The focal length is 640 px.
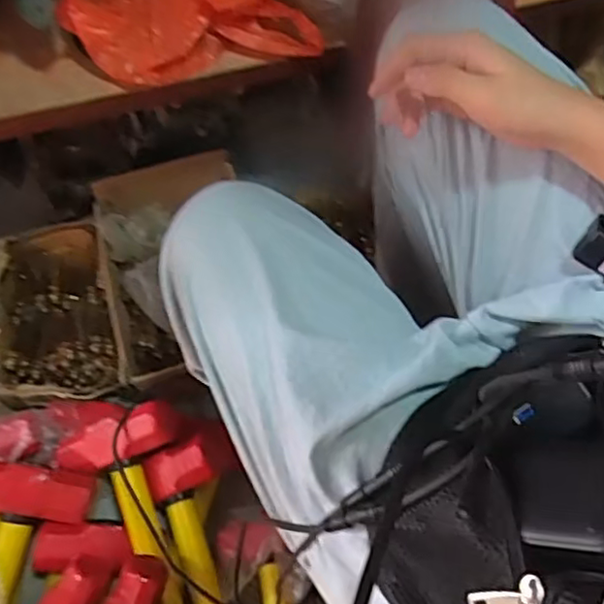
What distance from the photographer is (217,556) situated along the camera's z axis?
74.3cm

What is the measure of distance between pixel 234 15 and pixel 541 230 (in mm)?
397

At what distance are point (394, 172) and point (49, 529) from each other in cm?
52.6

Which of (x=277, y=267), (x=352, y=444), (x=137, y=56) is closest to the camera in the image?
(x=352, y=444)

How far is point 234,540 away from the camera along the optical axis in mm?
748

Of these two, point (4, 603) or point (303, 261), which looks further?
point (4, 603)

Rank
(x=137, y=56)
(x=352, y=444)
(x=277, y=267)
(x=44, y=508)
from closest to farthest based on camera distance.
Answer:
1. (x=352, y=444)
2. (x=277, y=267)
3. (x=137, y=56)
4. (x=44, y=508)

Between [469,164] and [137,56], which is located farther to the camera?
[137,56]

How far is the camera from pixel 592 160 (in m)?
0.393

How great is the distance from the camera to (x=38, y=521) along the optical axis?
0.701 meters

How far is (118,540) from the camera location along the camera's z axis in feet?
2.388

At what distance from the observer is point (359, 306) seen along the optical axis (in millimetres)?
466

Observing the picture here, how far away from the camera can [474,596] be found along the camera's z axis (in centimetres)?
32.4

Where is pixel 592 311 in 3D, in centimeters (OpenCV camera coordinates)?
(19.4, 0.6, 41.9)

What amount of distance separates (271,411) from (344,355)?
0.062m

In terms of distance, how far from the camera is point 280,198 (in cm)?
52.4

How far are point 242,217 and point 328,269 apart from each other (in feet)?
0.244

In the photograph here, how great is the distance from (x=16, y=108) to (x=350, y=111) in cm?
39.0

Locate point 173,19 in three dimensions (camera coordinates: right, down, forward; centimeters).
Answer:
(-12.9, -28.3, 62.7)

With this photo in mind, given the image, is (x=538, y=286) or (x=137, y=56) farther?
(x=137, y=56)

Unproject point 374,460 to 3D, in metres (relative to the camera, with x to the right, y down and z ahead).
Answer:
(0.046, 0.100, 0.406)

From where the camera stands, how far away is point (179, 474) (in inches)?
29.04

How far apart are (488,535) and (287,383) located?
0.505 ft
